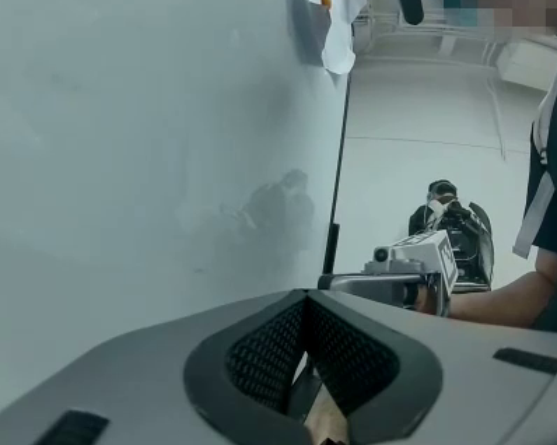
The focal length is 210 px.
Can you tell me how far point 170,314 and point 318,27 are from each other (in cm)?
28.9

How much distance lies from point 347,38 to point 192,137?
45.6 cm

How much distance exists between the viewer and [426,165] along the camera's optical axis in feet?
5.129

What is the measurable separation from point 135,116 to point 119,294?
7.7 cm

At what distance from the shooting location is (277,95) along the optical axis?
0.559 feet

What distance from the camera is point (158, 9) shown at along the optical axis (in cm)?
6.1

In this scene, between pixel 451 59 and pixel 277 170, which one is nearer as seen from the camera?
pixel 277 170

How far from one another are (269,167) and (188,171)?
0.089 m

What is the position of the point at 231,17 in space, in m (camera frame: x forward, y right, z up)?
(0.097, -0.035, 0.130)

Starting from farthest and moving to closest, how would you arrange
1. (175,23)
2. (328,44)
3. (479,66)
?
(479,66)
(328,44)
(175,23)

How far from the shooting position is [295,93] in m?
0.200

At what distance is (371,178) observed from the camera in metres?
1.752

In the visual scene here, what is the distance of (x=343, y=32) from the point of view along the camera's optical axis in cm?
30.1

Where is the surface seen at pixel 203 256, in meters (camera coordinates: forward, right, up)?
(0.131, -0.046, -0.022)

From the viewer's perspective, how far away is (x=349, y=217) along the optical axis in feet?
5.914

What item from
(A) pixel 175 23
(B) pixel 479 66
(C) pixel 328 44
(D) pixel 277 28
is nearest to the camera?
(A) pixel 175 23

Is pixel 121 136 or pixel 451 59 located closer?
pixel 121 136

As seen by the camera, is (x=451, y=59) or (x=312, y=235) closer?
(x=312, y=235)

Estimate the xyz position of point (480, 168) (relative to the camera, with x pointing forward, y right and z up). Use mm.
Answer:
(1352, 1801, 410)

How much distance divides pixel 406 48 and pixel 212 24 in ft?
8.722

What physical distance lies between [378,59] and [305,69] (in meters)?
2.439

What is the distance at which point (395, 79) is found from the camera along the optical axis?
5.551ft

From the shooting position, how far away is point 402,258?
0.225 meters
